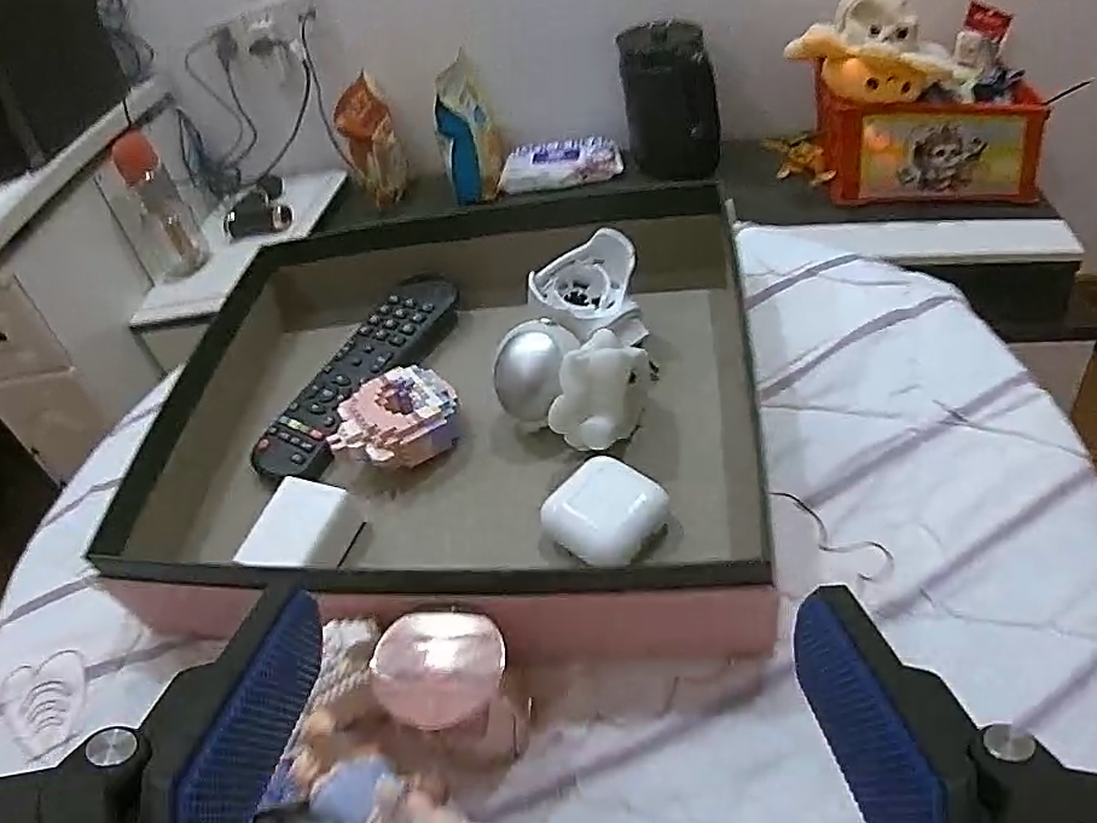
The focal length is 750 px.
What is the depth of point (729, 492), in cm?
30.0
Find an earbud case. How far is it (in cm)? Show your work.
Location: (603, 509)
Edge pixels: (569, 552), (645, 476)
Size in the image = √((645 - 569)² + (552 - 476)²) = 107 px
Actual size ≈ 4.2 cm
Distance = focal length · actual size / size in the image = 750 · 4.2 / 107 = 29.4 cm
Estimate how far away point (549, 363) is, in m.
0.321
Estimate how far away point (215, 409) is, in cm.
37.6
